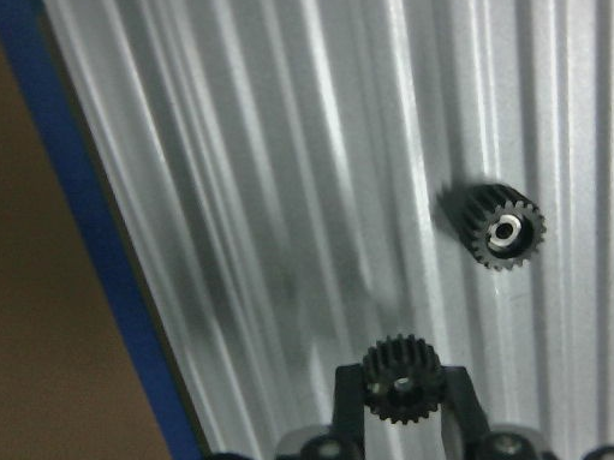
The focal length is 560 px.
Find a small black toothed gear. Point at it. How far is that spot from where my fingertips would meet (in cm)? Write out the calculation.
Where the fingertips would meet: at (401, 401), depth: about 16.0 cm
Small black toothed gear: at (401, 368), depth: about 15.1 cm
Ahead = object depth - fingertip depth = 15.1 - 16.0 = -0.9 cm
Right of the fingertips: about -0.1 cm
Down from the fingertips: about -1.2 cm
Straight-line distance = sqrt(ahead^2 + right^2 + down^2) = sqrt((-0.9)^2 + (-0.1)^2 + (-1.2)^2) = 1.5 cm
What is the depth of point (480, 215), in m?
0.15
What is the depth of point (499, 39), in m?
0.14
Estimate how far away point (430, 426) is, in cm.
18.6
